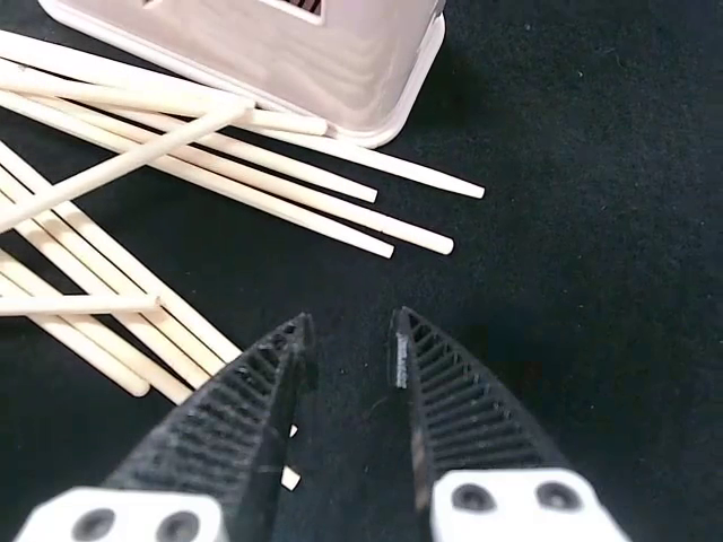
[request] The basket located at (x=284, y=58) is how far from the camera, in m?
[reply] The camera is 0.153m from the basket located at (x=284, y=58).
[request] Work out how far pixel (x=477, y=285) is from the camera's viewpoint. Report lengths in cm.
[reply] Estimated at 17.7cm.
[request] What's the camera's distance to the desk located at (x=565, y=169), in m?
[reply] About 0.189m.
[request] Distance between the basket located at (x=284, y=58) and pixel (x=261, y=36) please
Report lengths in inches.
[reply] Close to 0.3in.
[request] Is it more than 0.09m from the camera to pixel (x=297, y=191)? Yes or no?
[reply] Yes.
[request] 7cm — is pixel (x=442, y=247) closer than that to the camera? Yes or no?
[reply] No.
